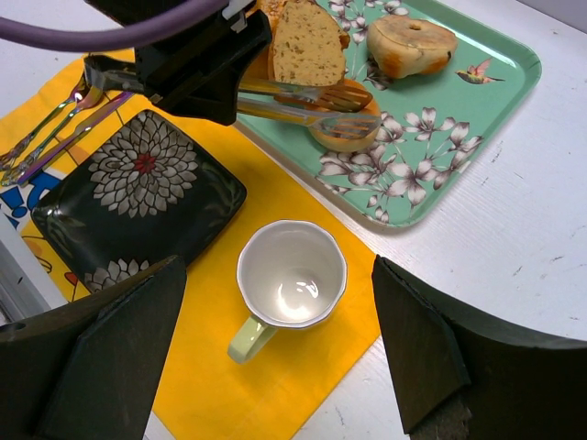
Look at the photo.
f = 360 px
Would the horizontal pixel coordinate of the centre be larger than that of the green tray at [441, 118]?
no
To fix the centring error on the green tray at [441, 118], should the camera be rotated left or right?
right
